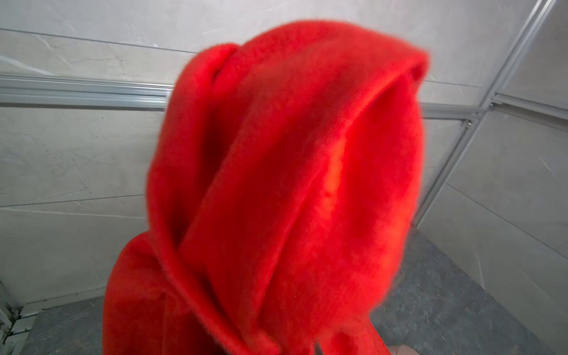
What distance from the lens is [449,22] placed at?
495mm

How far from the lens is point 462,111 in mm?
662

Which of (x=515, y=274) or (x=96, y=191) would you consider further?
(x=515, y=274)

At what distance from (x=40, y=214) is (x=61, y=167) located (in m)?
0.102

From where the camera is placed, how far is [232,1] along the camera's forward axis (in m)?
0.324

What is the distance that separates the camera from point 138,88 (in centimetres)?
32.5

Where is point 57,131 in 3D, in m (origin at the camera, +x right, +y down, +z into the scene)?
(-0.349, -0.067, 0.321)

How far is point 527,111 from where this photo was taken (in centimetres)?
60.9

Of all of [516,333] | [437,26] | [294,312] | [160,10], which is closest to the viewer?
[294,312]

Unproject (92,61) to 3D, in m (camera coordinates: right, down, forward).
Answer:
(-0.274, -0.155, 0.297)

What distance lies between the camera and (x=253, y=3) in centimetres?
33.6

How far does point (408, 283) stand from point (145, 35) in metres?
0.812

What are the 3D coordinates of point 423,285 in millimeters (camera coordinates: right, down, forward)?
(401, 291, 654)

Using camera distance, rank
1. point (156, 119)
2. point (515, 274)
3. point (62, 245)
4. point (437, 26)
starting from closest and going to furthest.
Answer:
point (156, 119), point (62, 245), point (437, 26), point (515, 274)

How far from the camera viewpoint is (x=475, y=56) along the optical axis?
580 mm

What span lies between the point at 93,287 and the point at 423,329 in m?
0.788

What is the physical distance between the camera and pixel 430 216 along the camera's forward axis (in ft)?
2.834

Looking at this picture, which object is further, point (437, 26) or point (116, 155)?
point (437, 26)

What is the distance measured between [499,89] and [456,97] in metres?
0.132

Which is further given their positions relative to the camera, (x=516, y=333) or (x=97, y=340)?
(x=516, y=333)

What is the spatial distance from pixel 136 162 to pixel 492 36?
87.2cm

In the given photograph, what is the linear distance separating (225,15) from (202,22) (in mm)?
36

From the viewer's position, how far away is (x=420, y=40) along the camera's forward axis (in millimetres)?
488
